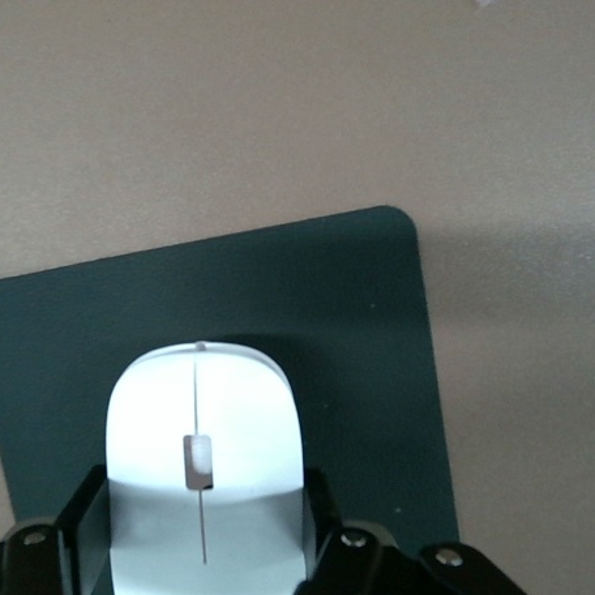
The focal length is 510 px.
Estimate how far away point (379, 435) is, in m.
0.178
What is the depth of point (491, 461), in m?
0.178
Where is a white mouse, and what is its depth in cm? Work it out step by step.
Pixel: (204, 433)
Opposite edges: (110, 486), (302, 482)
Size in pixels = sqrt((302 - 110)^2 + (486 - 482)^2) = 192 px
Actual size ≈ 5.6 cm
Distance from the camera = focal length * actual size / size in pixels = 510 * 5.6 / 192 = 14.9 cm
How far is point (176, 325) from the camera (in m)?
0.178
